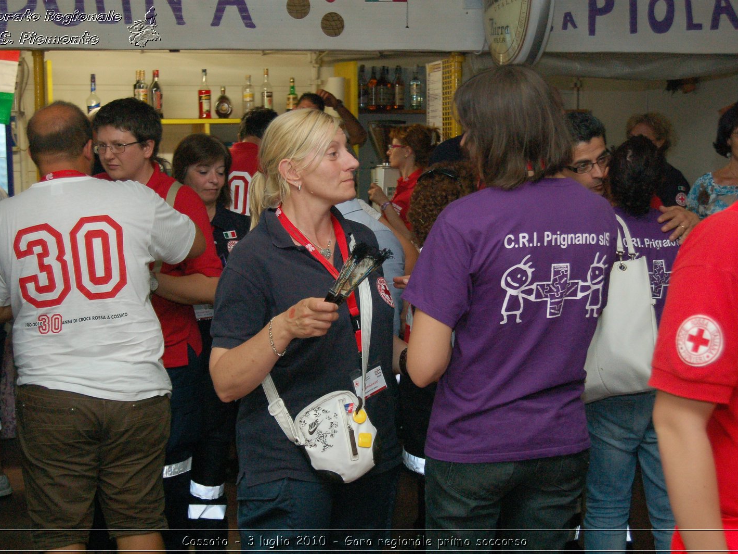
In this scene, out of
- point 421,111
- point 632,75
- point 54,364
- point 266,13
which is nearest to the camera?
point 54,364

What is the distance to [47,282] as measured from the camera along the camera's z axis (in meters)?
2.05

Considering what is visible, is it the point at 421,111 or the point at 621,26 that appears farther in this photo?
the point at 421,111

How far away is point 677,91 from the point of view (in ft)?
20.0

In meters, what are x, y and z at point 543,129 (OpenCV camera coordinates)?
(0.38, -0.32, 1.59)

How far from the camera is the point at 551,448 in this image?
5.19ft

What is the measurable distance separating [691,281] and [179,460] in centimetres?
216

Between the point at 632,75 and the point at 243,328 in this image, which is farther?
the point at 632,75

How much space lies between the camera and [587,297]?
1.62 meters

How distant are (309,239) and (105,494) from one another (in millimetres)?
1079

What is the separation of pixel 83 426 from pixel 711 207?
2.64 metres

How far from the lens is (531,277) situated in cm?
153

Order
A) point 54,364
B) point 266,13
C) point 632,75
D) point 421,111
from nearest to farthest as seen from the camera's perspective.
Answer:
point 54,364 → point 266,13 → point 632,75 → point 421,111

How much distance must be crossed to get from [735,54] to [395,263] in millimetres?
2574

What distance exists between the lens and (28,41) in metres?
3.26

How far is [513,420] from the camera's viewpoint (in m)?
1.56

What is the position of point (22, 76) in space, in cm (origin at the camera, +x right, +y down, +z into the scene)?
(-283, -163, 582)

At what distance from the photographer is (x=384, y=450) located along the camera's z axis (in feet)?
5.86

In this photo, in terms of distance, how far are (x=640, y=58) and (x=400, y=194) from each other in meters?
1.63

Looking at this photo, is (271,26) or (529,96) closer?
(529,96)

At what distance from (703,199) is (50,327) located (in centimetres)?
273

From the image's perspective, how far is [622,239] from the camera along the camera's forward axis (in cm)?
211

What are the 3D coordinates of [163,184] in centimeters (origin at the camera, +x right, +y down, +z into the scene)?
(-76, -34, 265)
